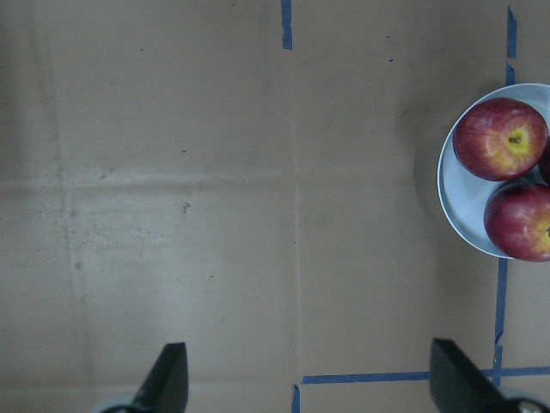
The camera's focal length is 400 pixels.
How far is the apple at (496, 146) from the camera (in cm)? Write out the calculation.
Actual span ≈ 7.7 cm
Endpoints: (486, 179), (512, 99)
Apparent span = √((512 - 486)² + (179 - 99)²) = 84 px
Depth = focal length × actual span / apparent span = 400 × 7.7 / 84 = 36.7 cm
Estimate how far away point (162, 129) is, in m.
0.426
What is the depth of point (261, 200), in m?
0.437
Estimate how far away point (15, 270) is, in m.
0.445
